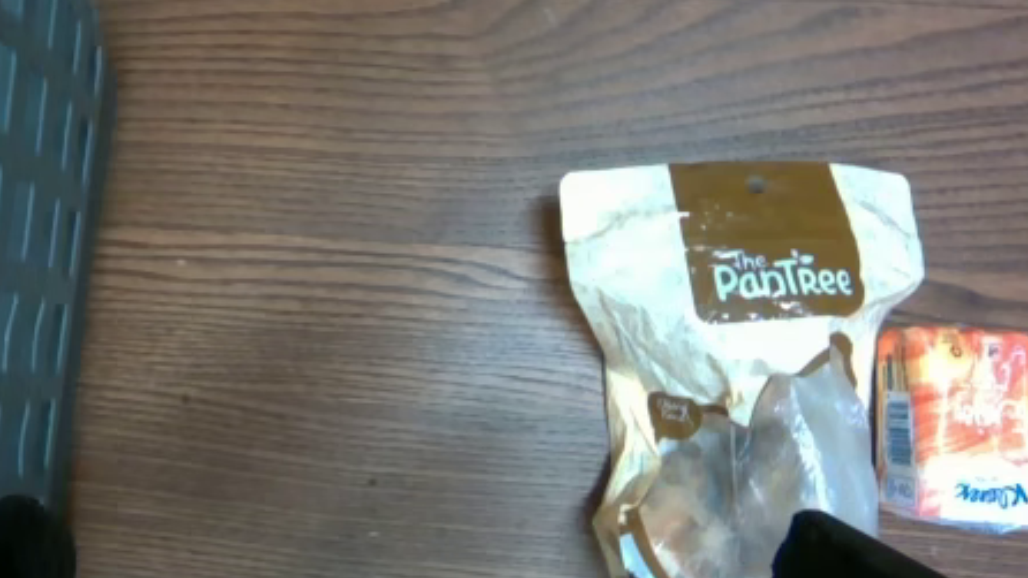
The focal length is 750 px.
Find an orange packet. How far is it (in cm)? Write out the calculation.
Position in the image: (962, 429)
Endpoints: (963, 330), (963, 523)
Span in the image = 523 - 330 = 193 px
Real span ≈ 7.5 cm
Depth = focal length · real span / span in the image = 750 · 7.5 / 193 = 29.1 cm
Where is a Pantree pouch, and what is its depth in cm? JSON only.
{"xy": [743, 263], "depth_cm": 28.1}
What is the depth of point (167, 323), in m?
0.331
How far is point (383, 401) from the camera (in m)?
0.325
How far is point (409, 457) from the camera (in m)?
0.322
